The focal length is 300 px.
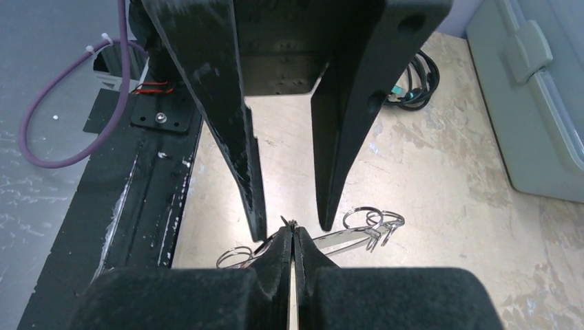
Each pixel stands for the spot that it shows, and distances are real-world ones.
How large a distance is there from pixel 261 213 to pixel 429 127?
43.4cm

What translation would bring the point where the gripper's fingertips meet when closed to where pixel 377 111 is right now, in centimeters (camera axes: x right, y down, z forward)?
(3.3, -4.9, -3.2)

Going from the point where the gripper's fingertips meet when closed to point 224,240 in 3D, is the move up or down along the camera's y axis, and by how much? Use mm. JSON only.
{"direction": "down", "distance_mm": 55}

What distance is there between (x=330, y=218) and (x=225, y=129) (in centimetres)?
7.2

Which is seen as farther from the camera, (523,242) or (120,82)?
(523,242)

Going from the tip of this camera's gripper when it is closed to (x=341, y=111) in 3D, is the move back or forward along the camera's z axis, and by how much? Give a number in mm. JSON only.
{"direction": "back", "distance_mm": 32}

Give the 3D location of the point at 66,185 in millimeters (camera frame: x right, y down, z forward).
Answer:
(-248, 17, 317)

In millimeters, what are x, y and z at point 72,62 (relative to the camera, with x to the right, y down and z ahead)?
(-291, -137, 382)

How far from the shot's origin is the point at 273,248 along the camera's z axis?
0.107 m

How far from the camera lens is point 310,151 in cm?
42.0

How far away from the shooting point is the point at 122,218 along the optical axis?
0.318 metres

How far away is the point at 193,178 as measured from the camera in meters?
0.362

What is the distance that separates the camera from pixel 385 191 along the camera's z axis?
1.378 ft

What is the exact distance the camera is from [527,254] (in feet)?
1.414

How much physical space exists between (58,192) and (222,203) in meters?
0.170

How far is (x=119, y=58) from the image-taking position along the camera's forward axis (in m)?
0.403

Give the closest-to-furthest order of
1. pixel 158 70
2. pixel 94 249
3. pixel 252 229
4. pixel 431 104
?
pixel 252 229, pixel 94 249, pixel 158 70, pixel 431 104

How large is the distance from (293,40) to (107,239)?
29.8cm

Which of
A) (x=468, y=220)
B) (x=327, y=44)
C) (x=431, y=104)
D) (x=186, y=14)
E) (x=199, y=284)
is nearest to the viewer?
(x=199, y=284)

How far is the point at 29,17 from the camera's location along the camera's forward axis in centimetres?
39.7

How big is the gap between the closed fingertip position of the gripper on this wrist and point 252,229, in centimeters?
2.1

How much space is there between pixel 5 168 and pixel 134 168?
0.122 meters

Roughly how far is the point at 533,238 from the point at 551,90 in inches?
8.67

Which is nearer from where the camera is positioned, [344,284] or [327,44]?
[344,284]

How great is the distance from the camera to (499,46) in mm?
530

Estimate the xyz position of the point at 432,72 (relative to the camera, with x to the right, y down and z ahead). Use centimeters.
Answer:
(24.4, -17.6, 54.0)

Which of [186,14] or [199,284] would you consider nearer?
[199,284]
